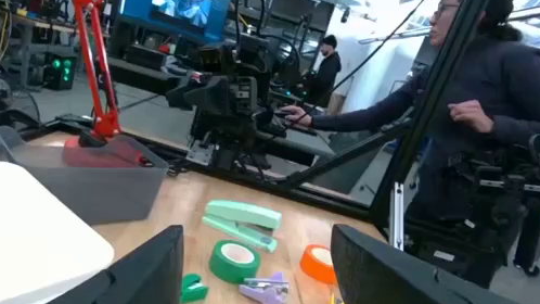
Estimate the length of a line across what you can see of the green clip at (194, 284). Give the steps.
True span ≈ 2.8 cm
Edge pixels: (194, 274), (194, 301)
Span in pixels = 301 - 274 = 27 px
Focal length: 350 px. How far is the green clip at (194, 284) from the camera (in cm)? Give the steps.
Depth = focal length × true span / span in pixels = 350 × 2.8 / 27 = 36.3 cm
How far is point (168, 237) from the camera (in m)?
0.10
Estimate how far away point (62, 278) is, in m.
0.24
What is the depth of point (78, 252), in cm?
27.1
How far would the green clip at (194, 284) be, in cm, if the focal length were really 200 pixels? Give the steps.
Depth = focal length × true span / span in pixels = 200 × 2.8 / 27 = 20.7 cm
